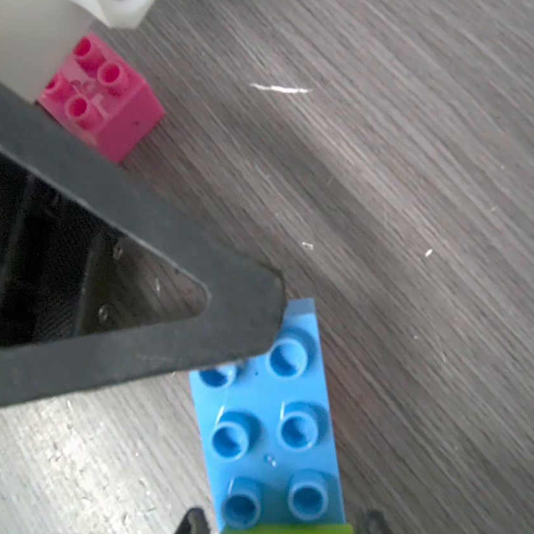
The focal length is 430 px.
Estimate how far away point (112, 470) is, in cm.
14.5
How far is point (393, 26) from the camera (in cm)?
16.8
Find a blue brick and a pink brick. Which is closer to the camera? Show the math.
Blue brick: at (261, 400), depth ~ 10.5 cm
Pink brick: at (99, 98), depth ~ 15.3 cm
Depths: 10.5 < 15.3
Closer: blue brick
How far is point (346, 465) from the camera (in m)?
0.137
